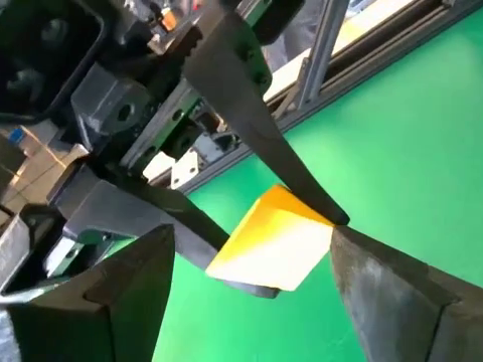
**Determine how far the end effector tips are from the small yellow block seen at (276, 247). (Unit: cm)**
0.8 centimeters.

